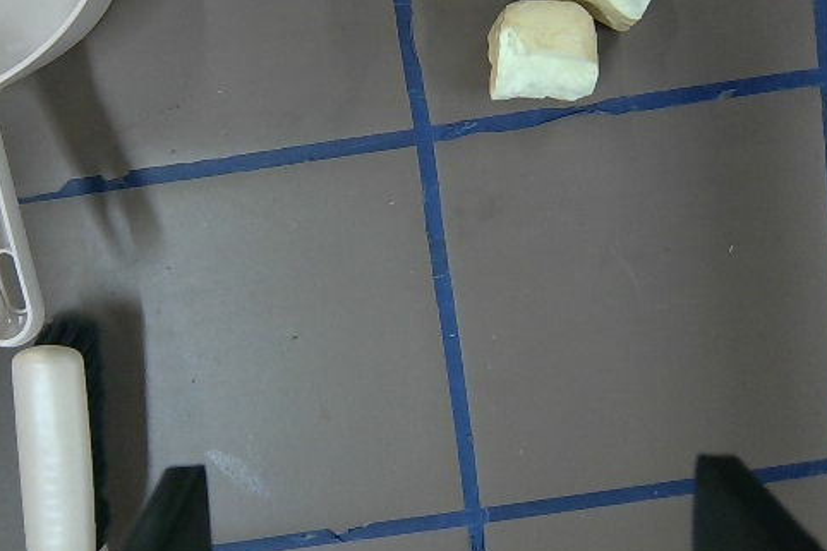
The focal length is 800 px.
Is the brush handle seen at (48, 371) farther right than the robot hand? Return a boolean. false
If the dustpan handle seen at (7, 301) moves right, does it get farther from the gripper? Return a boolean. false
